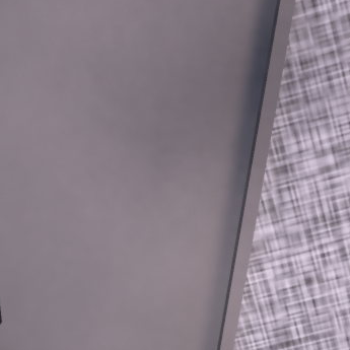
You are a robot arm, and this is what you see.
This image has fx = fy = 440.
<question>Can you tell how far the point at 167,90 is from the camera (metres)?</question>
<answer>0.228 metres</answer>
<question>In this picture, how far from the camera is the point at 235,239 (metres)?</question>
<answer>0.242 metres</answer>
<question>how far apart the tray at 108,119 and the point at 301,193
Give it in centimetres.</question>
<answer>11.2 centimetres</answer>
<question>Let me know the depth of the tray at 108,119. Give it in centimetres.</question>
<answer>23.3 centimetres</answer>
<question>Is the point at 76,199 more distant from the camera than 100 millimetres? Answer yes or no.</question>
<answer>Yes</answer>
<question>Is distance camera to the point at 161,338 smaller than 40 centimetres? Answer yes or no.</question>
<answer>Yes</answer>
